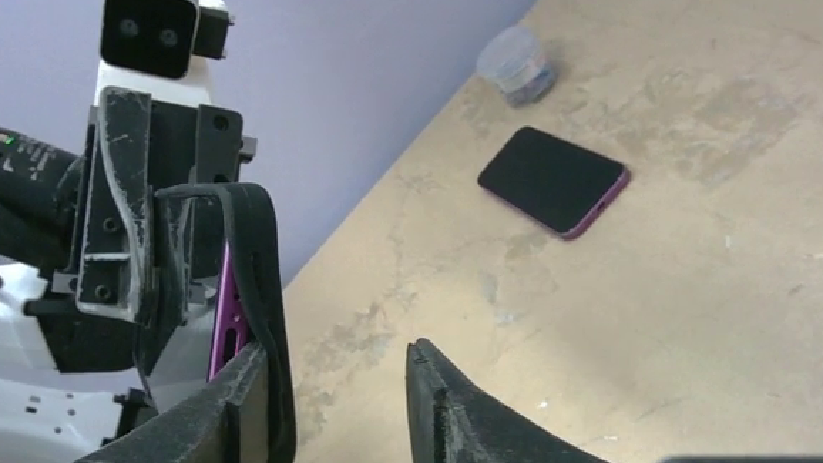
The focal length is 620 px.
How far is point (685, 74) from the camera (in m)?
0.471
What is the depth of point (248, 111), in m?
0.701
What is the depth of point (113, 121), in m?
0.265
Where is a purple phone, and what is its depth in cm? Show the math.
Position in the image: (554, 178)
Edges: (529, 216), (574, 145)
Size in the image = √((574 - 529)² + (216 - 145)²) = 84 px
Actual size ≈ 7.1 cm
Depth = focal length · actual size / size in the image = 620 · 7.1 / 84 = 52.4 cm
